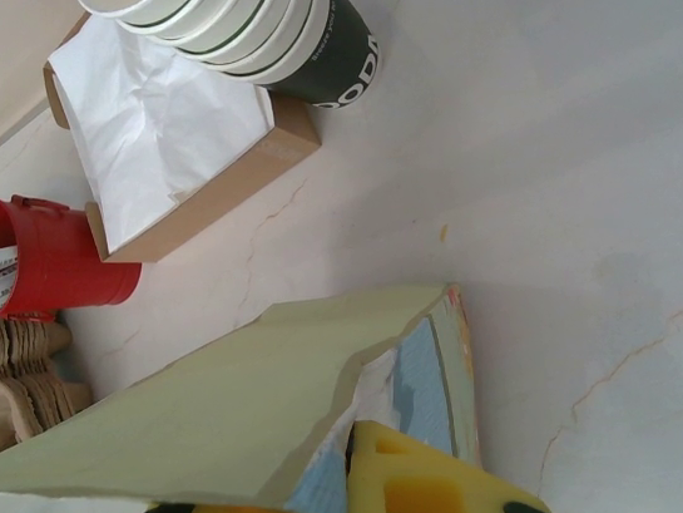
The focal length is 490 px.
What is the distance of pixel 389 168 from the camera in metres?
0.352

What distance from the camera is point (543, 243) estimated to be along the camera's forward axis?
301 millimetres

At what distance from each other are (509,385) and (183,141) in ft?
0.972

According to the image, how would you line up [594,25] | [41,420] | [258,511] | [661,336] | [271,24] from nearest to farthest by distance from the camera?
[258,511] < [271,24] < [661,336] < [594,25] < [41,420]

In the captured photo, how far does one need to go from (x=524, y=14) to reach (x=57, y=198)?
0.500 metres

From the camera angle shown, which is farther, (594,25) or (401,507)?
(594,25)

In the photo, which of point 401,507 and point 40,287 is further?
point 40,287

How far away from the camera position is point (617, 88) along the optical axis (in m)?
0.284

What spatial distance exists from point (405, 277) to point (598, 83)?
0.167m

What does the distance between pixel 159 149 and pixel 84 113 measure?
0.113 meters

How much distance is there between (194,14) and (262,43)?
4.2 centimetres

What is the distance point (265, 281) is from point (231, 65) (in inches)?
7.26

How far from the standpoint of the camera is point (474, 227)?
32.1 centimetres

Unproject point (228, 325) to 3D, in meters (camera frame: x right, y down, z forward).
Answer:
(-0.096, 0.059, 0.420)

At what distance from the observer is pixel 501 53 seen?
1.037ft

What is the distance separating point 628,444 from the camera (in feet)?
0.903

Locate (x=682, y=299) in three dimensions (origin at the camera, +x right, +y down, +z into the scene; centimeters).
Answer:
(18.6, 2.3, 26.5)

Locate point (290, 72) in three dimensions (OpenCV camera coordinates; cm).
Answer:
(-2.9, -10.5, 28.3)

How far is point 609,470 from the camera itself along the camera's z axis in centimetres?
27.9

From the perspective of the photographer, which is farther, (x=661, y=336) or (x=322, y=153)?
(x=322, y=153)

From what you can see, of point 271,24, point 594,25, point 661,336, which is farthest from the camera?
point 594,25

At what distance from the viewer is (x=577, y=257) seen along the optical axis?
291 mm

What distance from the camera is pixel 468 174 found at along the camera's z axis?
0.324m
